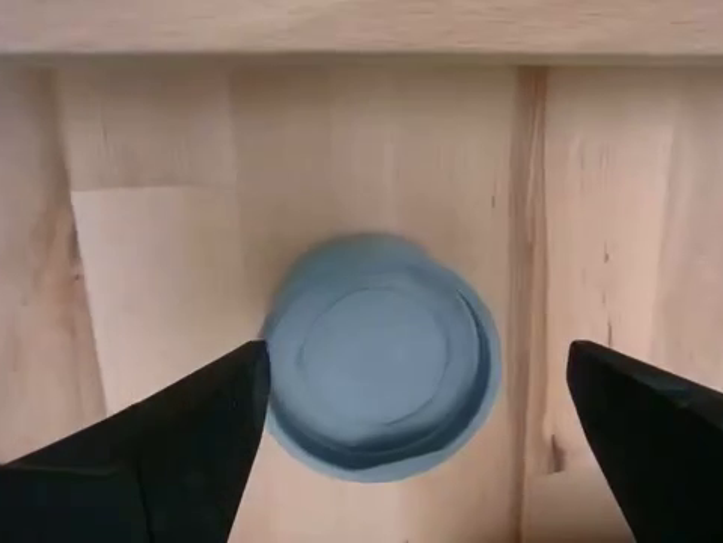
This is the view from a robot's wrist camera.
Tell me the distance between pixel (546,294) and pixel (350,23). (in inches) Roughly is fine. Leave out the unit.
4
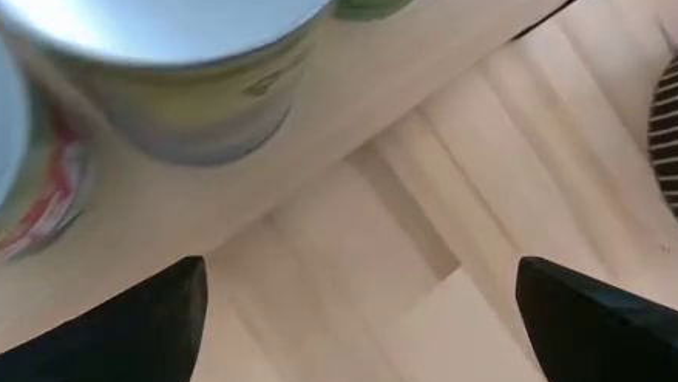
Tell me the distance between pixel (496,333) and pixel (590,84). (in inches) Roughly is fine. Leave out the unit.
5
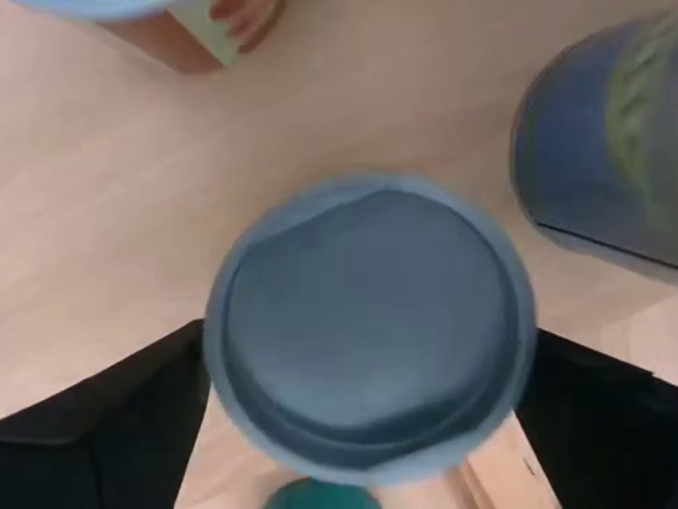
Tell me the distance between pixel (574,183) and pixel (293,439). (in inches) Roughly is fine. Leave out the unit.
3
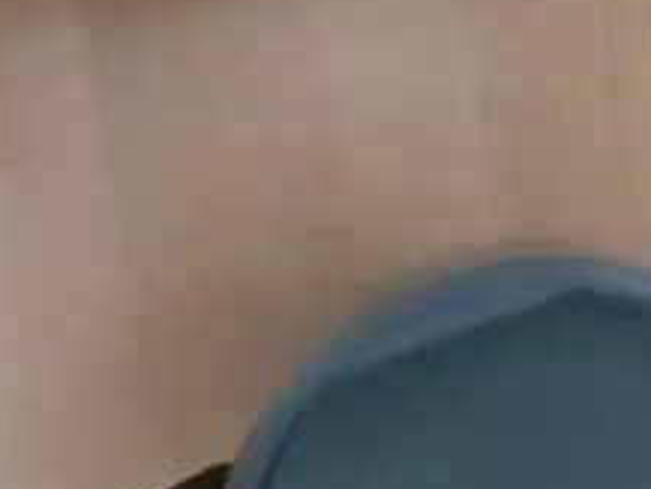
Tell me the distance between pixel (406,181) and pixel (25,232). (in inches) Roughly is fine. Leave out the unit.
2
